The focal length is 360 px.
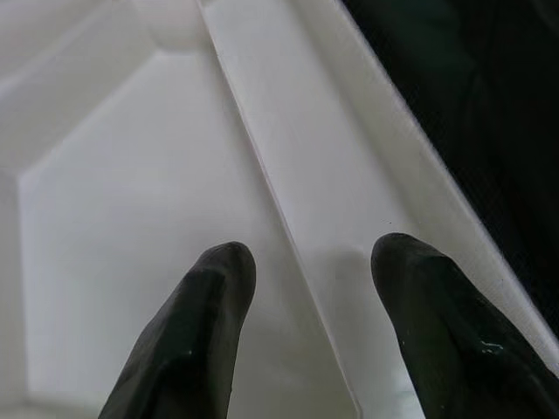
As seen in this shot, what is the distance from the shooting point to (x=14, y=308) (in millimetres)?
169

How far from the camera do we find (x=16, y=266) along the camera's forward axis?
0.180 metres

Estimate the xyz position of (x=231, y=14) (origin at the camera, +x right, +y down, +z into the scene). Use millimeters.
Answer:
(-28, -104, 187)

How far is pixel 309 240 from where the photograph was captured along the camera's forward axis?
0.134m

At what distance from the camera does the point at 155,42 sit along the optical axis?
0.653ft

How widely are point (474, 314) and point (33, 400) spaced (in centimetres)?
18.1

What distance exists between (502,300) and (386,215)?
0.157ft

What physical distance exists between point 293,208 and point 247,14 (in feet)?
0.375

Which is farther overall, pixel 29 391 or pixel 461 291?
pixel 29 391

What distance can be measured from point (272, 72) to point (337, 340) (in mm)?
130

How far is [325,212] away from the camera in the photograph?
5.47 inches

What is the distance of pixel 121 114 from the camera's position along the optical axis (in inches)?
8.11

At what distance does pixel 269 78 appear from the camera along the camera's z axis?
17.6cm

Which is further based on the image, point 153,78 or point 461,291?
point 153,78

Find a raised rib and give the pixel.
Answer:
(284,218)

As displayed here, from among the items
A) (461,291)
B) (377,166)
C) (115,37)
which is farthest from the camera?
(115,37)

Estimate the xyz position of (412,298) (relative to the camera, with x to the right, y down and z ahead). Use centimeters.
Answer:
(2.8, 1.9, 7.6)

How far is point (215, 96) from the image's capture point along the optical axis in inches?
7.40
